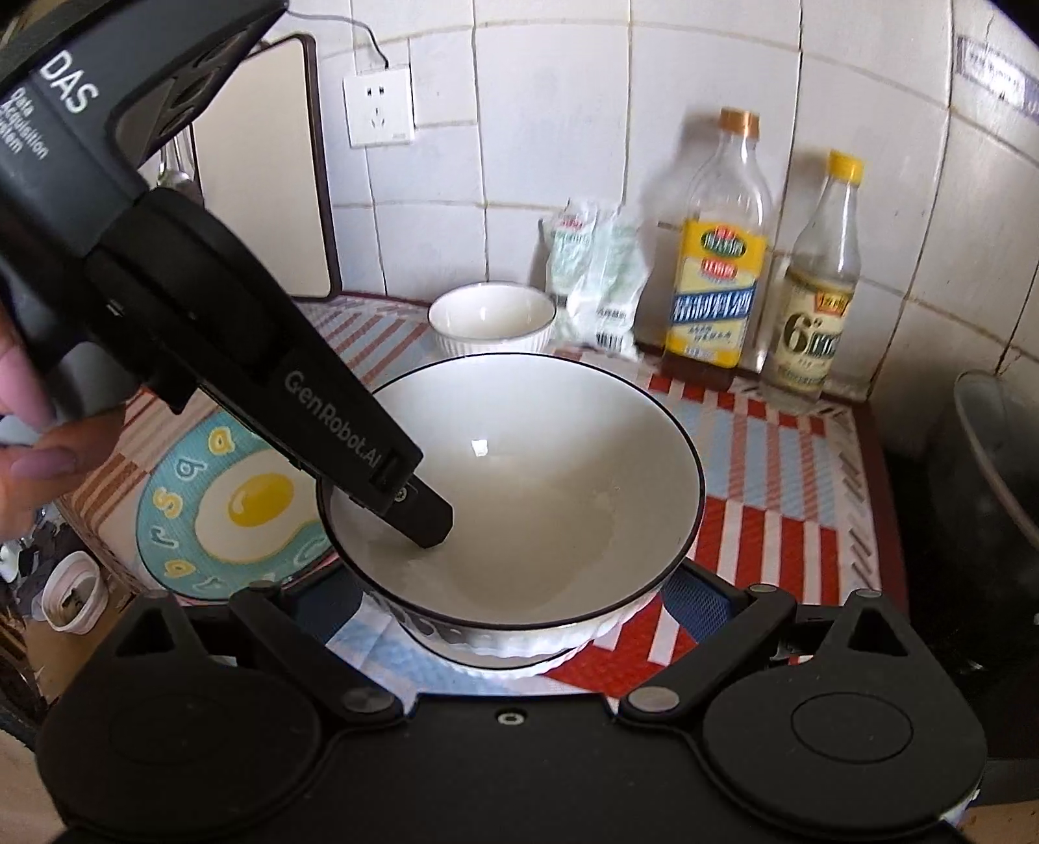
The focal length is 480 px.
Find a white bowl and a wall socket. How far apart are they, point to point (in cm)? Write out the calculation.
White bowl: pixel (478, 317), depth ~ 46.1 cm
Wall socket: pixel (380, 112), depth ~ 41.4 cm
Difference in the image plane ~ 26.0 cm
Depth difference = 46.1 - 41.4 = 4.7 cm
Straight-line distance = sqrt(difference in the image plane**2 + depth difference**2) = sqrt(26.0**2 + 4.7**2) = 26.4 cm
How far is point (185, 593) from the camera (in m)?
0.237
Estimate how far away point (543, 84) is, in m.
0.354
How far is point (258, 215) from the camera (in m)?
0.514
